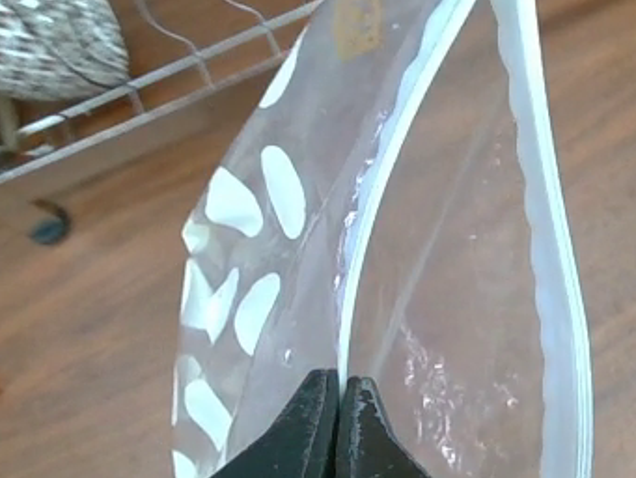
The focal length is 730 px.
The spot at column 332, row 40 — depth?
15.2 centimetres
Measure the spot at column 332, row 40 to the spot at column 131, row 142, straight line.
22.7 centimetres
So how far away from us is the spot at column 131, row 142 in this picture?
36.0 centimetres
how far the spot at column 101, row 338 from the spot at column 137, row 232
6.1 centimetres
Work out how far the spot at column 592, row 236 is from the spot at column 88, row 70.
26.9 centimetres
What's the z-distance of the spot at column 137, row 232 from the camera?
41.5 centimetres
